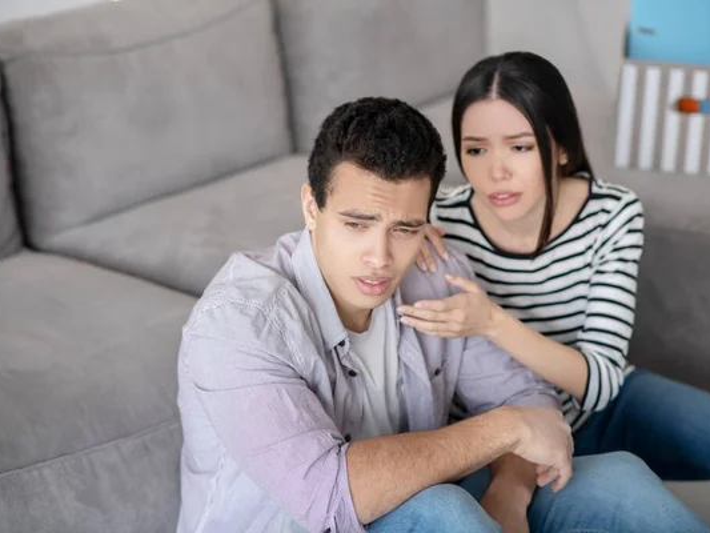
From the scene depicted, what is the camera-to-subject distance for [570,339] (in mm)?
1800

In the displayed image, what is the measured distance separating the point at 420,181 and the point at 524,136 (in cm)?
38

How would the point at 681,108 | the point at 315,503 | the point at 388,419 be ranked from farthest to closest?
1. the point at 681,108
2. the point at 388,419
3. the point at 315,503

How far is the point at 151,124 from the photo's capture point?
2258 mm

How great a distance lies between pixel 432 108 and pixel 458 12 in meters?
0.32

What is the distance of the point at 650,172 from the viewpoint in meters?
2.44

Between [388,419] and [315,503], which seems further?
[388,419]

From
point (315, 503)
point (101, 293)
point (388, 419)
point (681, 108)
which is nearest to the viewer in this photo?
point (315, 503)

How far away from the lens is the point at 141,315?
1.77 metres

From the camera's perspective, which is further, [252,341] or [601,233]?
[601,233]

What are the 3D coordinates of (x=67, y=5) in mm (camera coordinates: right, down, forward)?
(-856, -775, 3121)

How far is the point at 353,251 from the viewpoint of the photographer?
1.37 metres

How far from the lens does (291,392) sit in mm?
1282

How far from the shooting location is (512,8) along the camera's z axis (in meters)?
3.70

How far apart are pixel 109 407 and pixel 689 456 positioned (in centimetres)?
93

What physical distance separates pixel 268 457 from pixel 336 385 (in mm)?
195

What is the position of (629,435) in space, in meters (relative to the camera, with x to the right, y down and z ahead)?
(0.47, 0.29, 1.79)

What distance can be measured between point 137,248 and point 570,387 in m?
0.93

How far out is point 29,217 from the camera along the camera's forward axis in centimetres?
212

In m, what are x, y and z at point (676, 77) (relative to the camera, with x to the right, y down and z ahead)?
(0.71, -0.42, 2.31)

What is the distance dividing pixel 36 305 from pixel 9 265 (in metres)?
0.24

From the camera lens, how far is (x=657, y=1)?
9.50ft

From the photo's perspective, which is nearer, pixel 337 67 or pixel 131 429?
pixel 131 429
